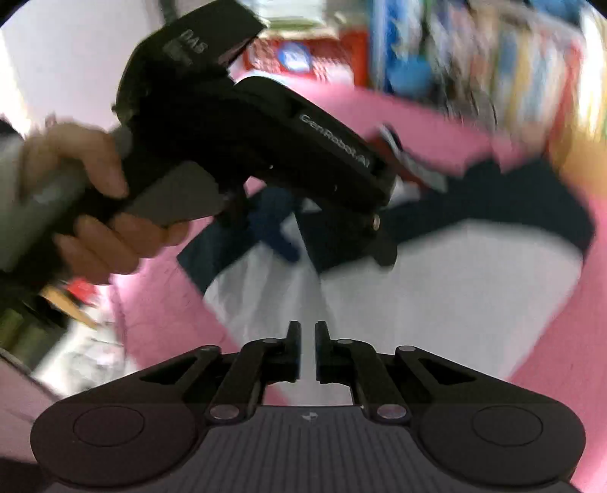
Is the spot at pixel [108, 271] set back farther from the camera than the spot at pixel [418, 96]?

No.

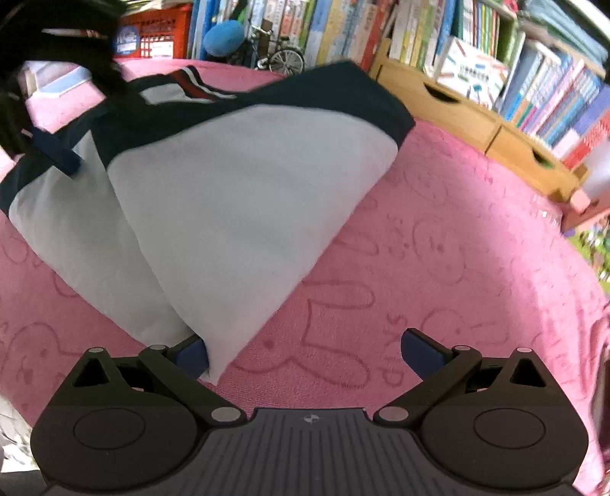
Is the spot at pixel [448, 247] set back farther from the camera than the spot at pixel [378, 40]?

No.

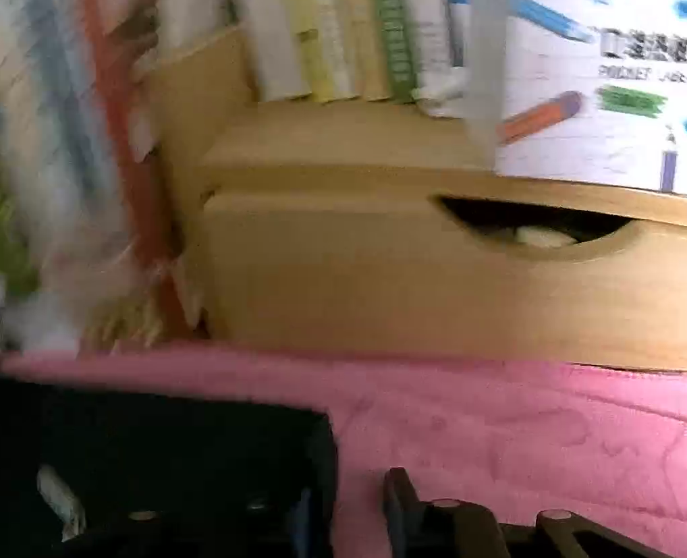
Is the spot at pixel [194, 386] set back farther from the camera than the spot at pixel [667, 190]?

Yes.

